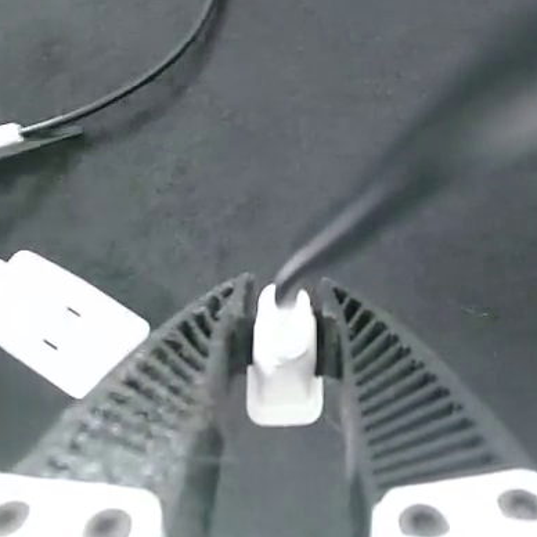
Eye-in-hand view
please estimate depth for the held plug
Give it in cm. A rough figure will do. 12 cm.
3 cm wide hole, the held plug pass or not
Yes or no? Yes.
